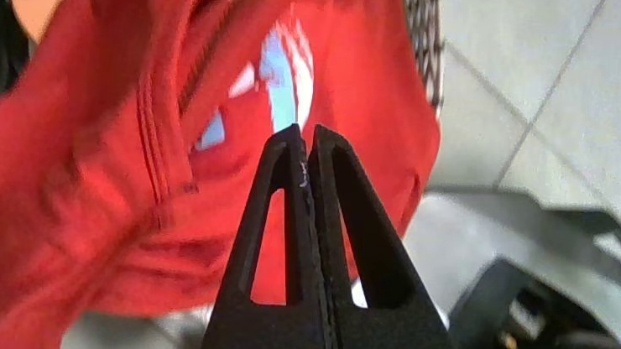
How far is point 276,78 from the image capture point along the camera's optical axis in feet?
0.891

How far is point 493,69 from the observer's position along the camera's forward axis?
0.918 meters

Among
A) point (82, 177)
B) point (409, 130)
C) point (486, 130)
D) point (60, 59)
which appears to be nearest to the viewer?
point (82, 177)

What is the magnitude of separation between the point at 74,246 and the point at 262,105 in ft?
0.384

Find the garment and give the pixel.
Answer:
[72,176]

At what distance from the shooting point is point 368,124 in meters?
0.405

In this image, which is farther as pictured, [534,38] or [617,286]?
[534,38]

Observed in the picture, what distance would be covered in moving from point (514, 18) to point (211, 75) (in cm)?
88.0

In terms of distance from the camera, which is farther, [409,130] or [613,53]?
[613,53]

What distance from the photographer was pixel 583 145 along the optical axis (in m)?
0.971

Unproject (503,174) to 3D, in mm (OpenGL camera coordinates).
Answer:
(300, 1, -890)

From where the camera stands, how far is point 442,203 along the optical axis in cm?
52.5

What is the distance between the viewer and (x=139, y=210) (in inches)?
7.55

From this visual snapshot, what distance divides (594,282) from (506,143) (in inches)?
14.05

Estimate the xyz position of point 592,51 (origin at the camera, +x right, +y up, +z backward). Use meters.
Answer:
(0.501, 0.222, -1.021)

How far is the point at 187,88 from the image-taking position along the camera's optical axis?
192 mm

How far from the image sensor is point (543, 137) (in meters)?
0.937

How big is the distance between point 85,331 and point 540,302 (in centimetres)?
50.9
